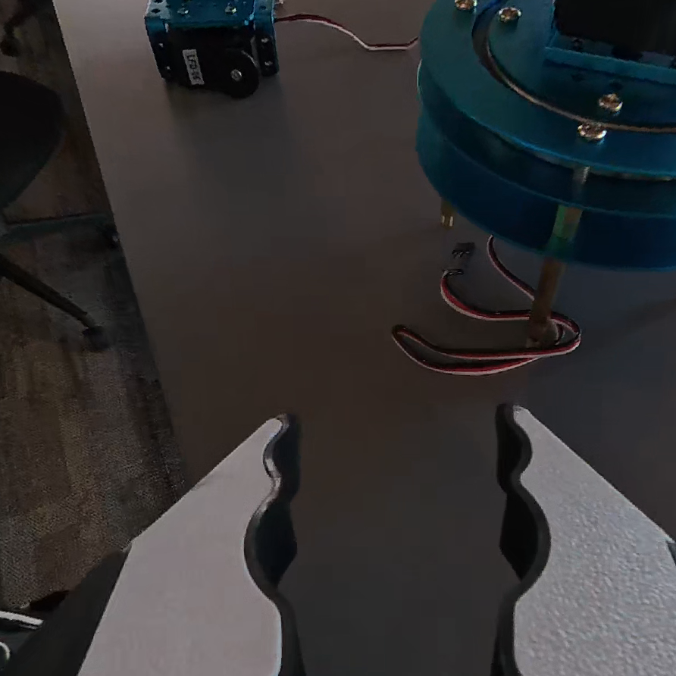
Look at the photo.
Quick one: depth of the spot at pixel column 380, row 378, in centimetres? Around 20.7cm
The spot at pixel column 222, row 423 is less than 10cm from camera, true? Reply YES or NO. NO
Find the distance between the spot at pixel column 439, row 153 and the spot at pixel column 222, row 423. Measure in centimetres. Around 10.5cm
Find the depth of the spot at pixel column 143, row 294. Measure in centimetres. Around 24.3cm
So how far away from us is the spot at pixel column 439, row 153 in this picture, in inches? Around 7.5in
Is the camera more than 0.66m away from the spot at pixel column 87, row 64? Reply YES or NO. NO
